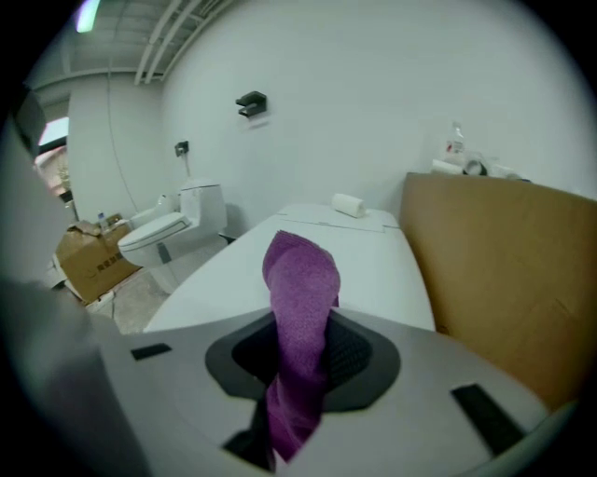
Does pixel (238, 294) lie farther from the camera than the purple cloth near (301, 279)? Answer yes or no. yes
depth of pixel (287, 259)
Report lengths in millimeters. 102 millimetres
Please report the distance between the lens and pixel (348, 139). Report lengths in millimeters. 530 millimetres
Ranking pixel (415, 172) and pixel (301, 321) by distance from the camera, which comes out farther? pixel (415, 172)
